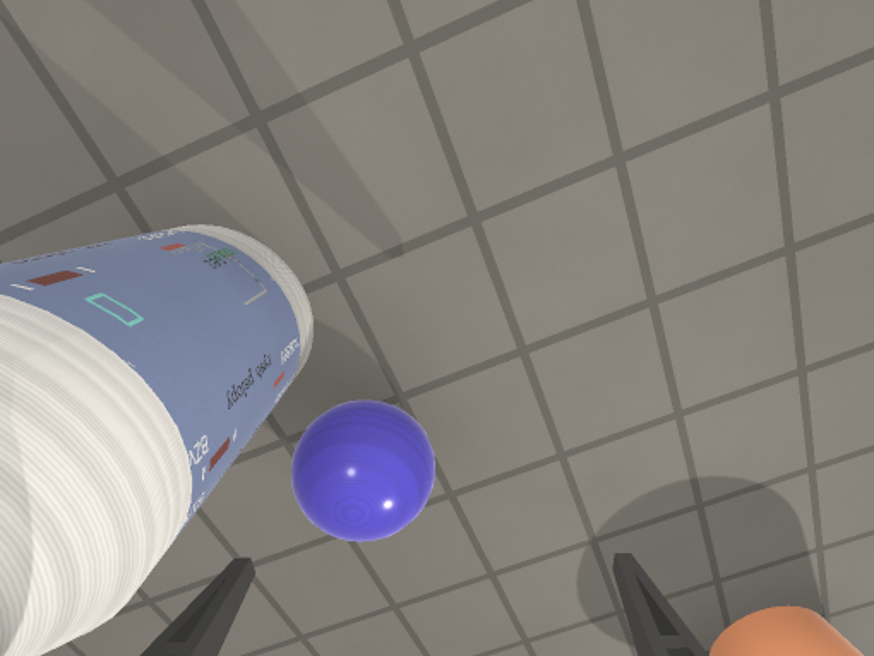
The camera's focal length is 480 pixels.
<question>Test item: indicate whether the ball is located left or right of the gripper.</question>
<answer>left</answer>
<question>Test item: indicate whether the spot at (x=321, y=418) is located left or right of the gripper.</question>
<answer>left</answer>
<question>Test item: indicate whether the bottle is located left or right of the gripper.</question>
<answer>left</answer>
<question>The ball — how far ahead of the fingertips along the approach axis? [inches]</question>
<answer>1.0</answer>
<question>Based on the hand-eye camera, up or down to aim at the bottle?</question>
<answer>up</answer>
